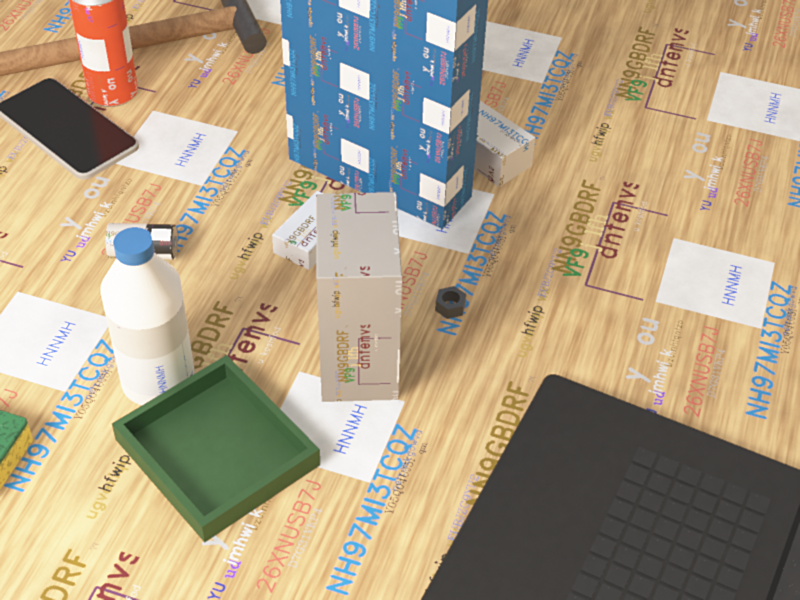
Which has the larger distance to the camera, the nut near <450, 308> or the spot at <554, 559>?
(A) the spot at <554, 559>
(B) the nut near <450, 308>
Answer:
(B)
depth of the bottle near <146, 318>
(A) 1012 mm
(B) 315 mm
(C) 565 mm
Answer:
(A)
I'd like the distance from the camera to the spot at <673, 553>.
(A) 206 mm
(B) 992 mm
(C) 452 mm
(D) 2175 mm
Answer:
(B)
